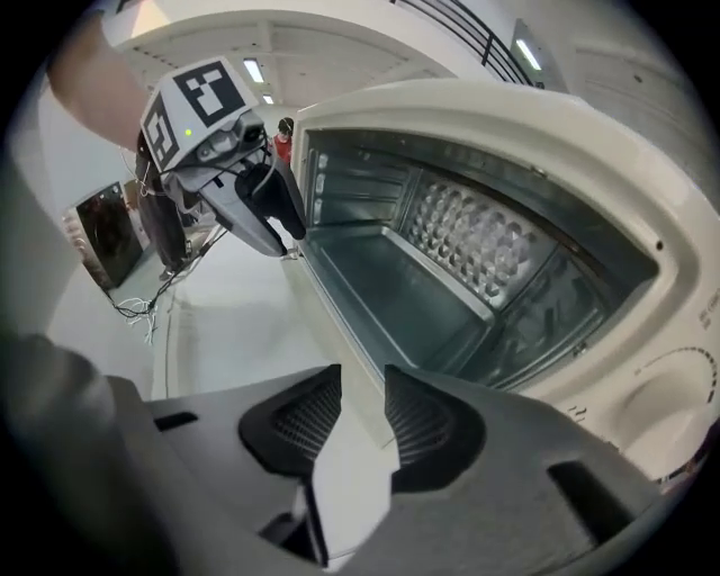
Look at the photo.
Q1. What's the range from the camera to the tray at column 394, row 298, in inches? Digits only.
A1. 9.0

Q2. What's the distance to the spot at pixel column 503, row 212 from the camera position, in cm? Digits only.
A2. 21.0

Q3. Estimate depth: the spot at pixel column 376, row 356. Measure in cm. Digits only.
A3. 13.3

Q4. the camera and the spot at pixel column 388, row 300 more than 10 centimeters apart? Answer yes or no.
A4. yes

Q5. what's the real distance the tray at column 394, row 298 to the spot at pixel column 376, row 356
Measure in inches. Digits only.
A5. 4.2

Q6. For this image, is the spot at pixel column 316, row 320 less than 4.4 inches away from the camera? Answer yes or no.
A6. no

